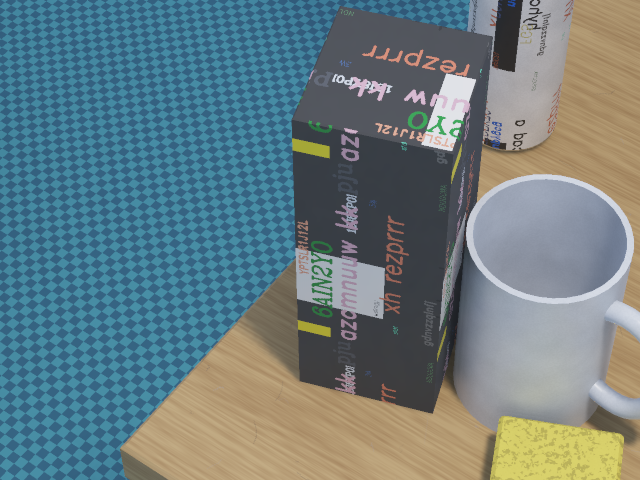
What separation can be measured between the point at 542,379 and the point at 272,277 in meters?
1.011

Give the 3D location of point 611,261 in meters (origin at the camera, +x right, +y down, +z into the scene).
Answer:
(0.134, 0.010, 0.778)

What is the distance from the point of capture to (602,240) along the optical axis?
77.9 cm

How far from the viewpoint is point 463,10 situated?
2.021 m

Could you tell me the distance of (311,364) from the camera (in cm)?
81.6

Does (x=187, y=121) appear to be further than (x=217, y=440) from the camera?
Yes

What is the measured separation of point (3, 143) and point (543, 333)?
48.97 inches

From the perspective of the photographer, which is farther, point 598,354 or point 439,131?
point 598,354

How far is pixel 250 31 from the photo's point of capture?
78.78 inches

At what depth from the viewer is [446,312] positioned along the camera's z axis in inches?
30.58

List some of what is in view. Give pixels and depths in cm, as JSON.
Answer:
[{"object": "box", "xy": [386, 202], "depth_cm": 70.7}]

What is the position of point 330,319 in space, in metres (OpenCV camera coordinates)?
(0.005, 0.037, 0.783)

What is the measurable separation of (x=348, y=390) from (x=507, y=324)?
111mm

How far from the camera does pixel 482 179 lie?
2.997ft

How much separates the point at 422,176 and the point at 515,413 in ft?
0.521

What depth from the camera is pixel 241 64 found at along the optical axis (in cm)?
196.6

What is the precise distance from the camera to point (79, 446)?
5.377 ft

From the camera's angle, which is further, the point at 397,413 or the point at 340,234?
the point at 397,413
